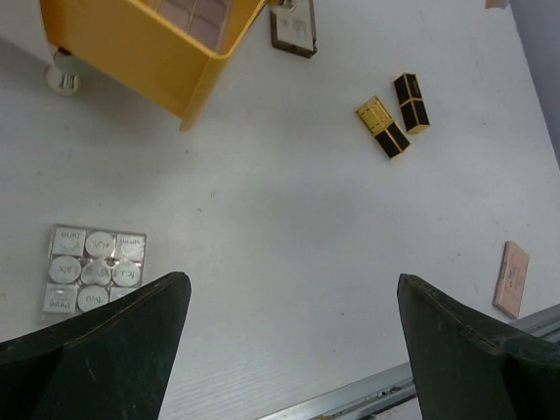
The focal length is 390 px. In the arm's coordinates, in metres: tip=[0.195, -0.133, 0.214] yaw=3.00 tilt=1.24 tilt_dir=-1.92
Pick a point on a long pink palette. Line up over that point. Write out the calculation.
Long pink palette: at (200, 19)
Spot straight below the gripper: (173, 317)
Gap right in the image ~ -0.027 m (measured in the arm's xy plane; from this camera angle, the point appears right of the landing spot)
Gap up in the image ~ 0.191 m
Image right, in the arm's axes = (cos(yaw), sin(yaw)) = (cos(3.00), sin(3.00)) = (-0.990, 0.141)
Image up, in the arm's axes = (-sin(yaw), cos(yaw)) = (-0.141, -0.990)
Move = gap right * image right + gap up * image up = -0.027 * (-0.990, 0.141) + 0.191 * (-0.141, -0.990) = (0.000, -0.193) m
New position = tip + move = (0.195, -0.133) + (0.000, -0.193) = (0.195, -0.326) m
Distance to move = sqrt(0.000**2 + (-0.193)**2) = 0.193 m
Lined up before moving (within 0.02 m)? 0.193 >= 0.02, so no
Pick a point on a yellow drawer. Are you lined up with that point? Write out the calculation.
Yellow drawer: at (120, 36)
Spot straight below the gripper: (173, 317)
Gap right in the image ~ -0.072 m
Gap up in the image ~ 0.125 m
Image right, in the arm's axes = (cos(yaw), sin(yaw)) = (cos(3.00), sin(3.00)) = (-0.990, 0.141)
Image up, in the arm's axes = (-sin(yaw), cos(yaw)) = (-0.141, -0.990)
Move = gap right * image right + gap up * image up = -0.072 * (-0.990, 0.141) + 0.125 * (-0.141, -0.990) = (0.054, -0.134) m
New position = tip + move = (0.195, -0.133) + (0.054, -0.134) = (0.249, -0.267) m
Distance to move = sqrt(0.054**2 + (-0.134)**2) = 0.144 m
Lined up (within 0.02 m)? 0.144 >= 0.02, so no
